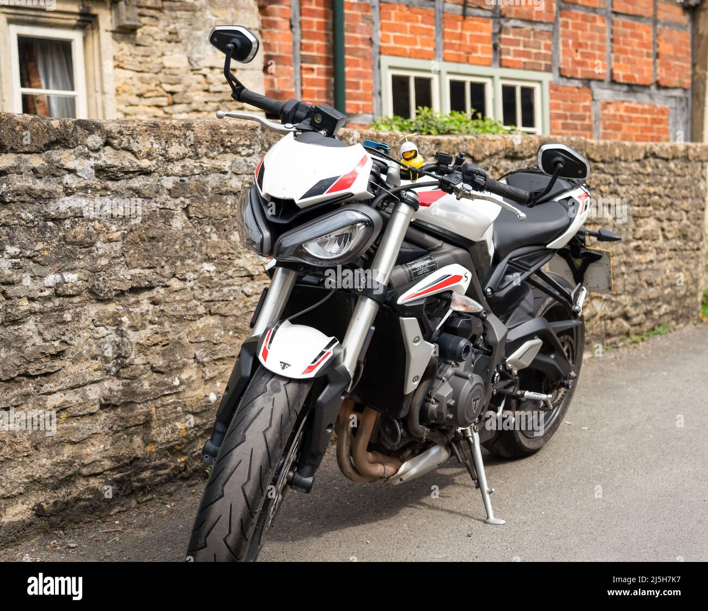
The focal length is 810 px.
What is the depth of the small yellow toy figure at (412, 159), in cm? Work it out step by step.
Opposite edges: (411, 141), (411, 180)
Physical size ≈ 12.9 cm
Size in pixels = 180 − 141 = 39 px
Depth = focal length × physical size ÷ size in pixels = 810 × 12.9 ÷ 39 = 267.9 cm
